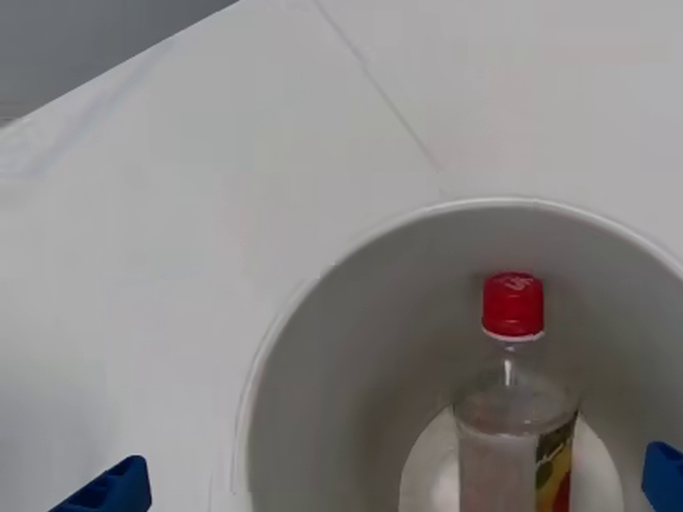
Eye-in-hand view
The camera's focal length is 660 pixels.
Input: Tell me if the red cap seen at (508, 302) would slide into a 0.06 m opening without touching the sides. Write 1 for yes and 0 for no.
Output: 1
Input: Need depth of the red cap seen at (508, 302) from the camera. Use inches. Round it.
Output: 13 in
